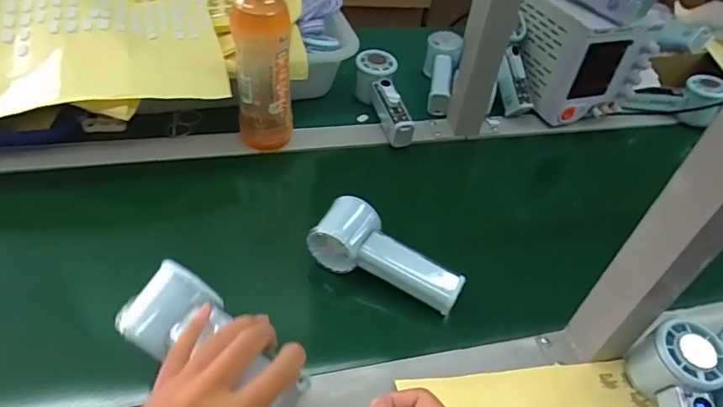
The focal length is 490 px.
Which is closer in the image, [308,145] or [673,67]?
[308,145]

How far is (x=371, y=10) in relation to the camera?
2357 mm

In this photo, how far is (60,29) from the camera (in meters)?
0.557

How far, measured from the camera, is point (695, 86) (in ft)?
2.356

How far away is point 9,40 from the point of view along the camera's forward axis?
0.540m

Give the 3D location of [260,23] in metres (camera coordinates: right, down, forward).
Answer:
(-0.102, -0.181, 0.499)

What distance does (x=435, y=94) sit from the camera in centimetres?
68.8

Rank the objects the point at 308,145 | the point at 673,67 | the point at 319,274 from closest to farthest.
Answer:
1. the point at 319,274
2. the point at 308,145
3. the point at 673,67

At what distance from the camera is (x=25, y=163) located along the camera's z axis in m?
0.635

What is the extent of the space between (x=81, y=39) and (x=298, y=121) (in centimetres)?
28.5

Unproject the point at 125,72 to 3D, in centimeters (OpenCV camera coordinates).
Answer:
(-25.3, -14.0, 53.1)

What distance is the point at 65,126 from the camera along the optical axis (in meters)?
0.593

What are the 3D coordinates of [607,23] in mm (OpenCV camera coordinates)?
(301, -220, 606)

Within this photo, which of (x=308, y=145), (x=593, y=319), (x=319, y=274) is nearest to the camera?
(x=593, y=319)

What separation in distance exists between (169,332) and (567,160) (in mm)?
610

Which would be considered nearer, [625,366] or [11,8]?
[625,366]

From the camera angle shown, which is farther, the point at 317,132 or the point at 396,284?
the point at 317,132

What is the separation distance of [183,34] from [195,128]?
4.47 inches

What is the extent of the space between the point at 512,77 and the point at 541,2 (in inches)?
4.12

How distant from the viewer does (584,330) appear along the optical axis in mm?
442

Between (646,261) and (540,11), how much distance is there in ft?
1.428

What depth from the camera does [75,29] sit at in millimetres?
558

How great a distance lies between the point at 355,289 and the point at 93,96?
0.336 metres
